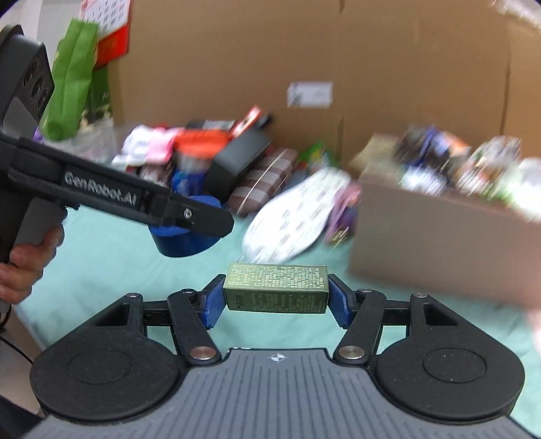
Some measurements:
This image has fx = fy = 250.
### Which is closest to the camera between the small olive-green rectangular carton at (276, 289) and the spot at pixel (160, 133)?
small olive-green rectangular carton at (276, 289)

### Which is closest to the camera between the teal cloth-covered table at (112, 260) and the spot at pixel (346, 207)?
teal cloth-covered table at (112, 260)

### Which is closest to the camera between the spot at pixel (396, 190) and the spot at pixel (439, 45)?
spot at pixel (396, 190)

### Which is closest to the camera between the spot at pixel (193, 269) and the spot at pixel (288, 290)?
spot at pixel (288, 290)

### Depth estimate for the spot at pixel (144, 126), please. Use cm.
59.0

